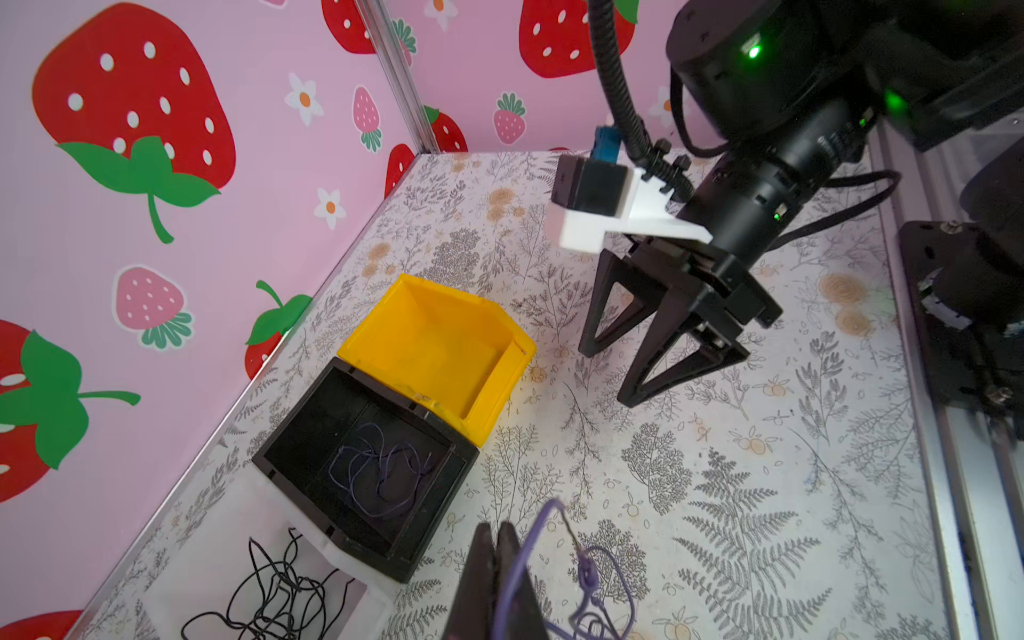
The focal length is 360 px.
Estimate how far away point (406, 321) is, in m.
0.445
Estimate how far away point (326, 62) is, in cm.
55.9
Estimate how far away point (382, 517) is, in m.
0.357
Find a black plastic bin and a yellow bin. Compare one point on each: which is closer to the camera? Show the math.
Black plastic bin: pixel (346, 401), depth ≈ 40.3 cm
Yellow bin: pixel (439, 343), depth ≈ 45.2 cm
Comparison: 40.3 < 45.2
Closer: black plastic bin
